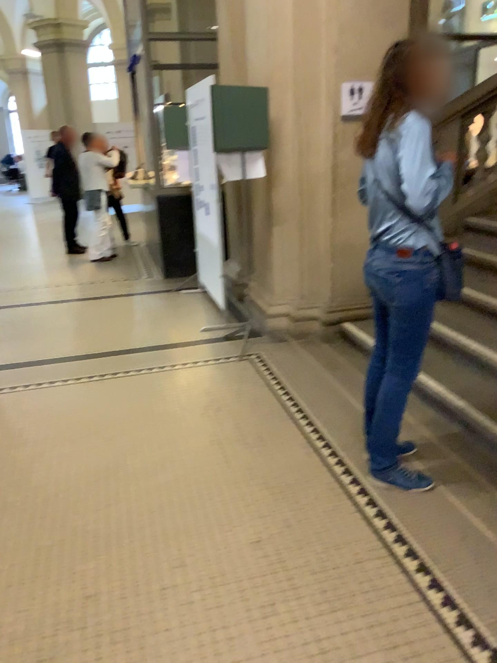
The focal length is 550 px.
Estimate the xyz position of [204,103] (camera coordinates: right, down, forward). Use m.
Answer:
(-0.29, -1.48, 3.57)

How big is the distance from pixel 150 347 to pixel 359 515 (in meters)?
2.39

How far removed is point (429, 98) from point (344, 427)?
5.43ft

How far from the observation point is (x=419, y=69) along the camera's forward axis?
2.04 meters

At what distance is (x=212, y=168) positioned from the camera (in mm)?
3957

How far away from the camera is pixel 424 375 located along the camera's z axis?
318cm

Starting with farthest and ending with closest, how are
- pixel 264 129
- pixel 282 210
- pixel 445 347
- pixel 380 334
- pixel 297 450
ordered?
pixel 282 210
pixel 264 129
pixel 445 347
pixel 297 450
pixel 380 334

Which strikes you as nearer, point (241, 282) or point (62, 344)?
point (62, 344)

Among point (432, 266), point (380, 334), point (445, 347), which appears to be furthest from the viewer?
point (445, 347)

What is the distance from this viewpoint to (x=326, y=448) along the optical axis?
2.78m

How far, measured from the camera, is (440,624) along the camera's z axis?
174 centimetres

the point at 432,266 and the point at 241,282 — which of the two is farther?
the point at 241,282

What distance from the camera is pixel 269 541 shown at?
213cm

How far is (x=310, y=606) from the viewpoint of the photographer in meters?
1.83

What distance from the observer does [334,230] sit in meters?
3.97

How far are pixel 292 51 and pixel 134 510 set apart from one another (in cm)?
317

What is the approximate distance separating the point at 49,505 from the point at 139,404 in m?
1.00

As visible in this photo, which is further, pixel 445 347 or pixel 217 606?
pixel 445 347

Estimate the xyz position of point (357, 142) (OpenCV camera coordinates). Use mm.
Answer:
(424, -736, 2146)

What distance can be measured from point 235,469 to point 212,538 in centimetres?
50

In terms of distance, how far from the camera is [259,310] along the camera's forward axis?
4484 millimetres

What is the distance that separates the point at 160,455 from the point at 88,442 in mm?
437

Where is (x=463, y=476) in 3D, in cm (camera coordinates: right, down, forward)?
(98, 67, 249)
